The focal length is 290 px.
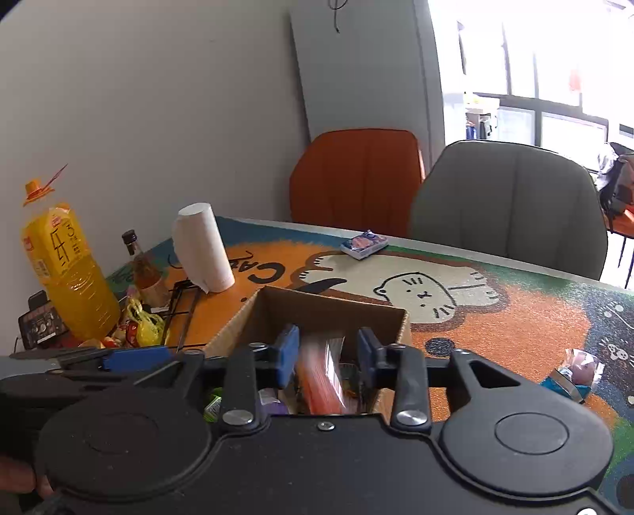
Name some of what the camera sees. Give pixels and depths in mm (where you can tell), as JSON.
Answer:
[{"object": "paper towel roll", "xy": [202, 247], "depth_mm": 432}, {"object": "open cardboard box", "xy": [328, 307], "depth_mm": 273}, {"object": "yellow oil bottle", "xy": [67, 269]}, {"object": "small blue packet", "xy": [364, 244], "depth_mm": 523}]

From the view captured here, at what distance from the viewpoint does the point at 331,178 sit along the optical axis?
95.2 cm

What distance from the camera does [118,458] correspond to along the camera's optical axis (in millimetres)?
36

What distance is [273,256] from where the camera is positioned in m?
0.559

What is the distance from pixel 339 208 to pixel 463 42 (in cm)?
270.9

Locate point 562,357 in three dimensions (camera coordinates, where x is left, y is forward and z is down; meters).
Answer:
(-0.287, 0.258, 0.116)

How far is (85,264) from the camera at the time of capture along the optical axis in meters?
0.371

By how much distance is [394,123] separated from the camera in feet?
2.862

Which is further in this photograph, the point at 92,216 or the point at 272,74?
the point at 272,74

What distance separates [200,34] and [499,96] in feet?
9.186

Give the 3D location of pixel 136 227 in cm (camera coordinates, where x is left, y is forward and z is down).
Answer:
(51.1, 67.8, -9.4)

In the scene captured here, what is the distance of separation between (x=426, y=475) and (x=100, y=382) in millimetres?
129

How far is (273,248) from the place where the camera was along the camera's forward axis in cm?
58.5

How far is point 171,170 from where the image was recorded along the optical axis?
2.379ft

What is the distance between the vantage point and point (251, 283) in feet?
1.618

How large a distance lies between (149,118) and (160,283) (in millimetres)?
496

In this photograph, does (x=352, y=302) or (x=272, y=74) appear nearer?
(x=352, y=302)

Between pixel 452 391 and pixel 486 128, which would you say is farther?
pixel 486 128
